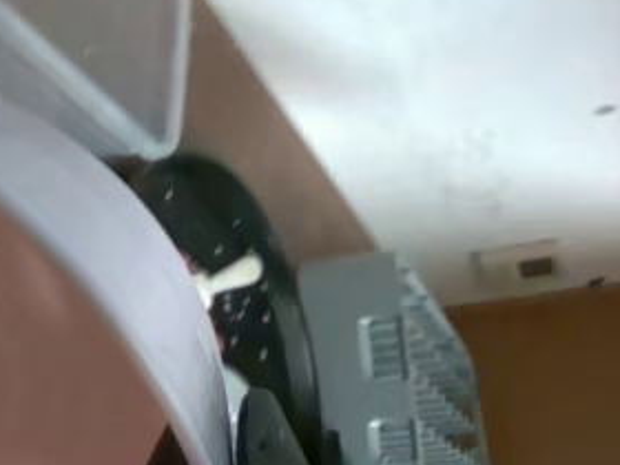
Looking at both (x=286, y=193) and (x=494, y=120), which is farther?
(x=494, y=120)

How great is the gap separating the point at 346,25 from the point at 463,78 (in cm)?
15.9

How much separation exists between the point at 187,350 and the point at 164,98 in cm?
23.2

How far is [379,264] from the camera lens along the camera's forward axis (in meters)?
0.72

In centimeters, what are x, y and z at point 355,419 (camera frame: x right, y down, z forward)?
(3.9, 16.9, 67.6)

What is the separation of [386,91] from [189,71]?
309 mm

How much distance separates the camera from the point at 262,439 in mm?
78

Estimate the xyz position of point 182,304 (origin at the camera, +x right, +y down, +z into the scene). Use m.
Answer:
(-0.017, 0.009, 0.095)

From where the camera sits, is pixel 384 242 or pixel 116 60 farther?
pixel 384 242

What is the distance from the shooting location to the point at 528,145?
91.0cm

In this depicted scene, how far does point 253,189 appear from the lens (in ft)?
2.06

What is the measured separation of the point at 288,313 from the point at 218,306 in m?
0.14

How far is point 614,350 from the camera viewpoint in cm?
129.1

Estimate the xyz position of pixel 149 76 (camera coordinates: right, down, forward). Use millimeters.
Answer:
(-71, -68, 306)

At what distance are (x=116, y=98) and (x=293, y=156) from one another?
18.32 inches

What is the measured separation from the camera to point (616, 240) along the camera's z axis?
1.18m

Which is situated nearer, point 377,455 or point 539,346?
point 377,455

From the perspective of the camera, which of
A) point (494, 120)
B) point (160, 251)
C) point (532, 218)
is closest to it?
point (160, 251)

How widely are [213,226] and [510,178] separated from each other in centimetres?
57.5

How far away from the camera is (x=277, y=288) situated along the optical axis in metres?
0.62

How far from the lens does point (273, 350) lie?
1.930 ft

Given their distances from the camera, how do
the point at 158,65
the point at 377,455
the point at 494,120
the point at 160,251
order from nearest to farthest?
the point at 160,251 → the point at 158,65 → the point at 377,455 → the point at 494,120

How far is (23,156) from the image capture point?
0.281 feet
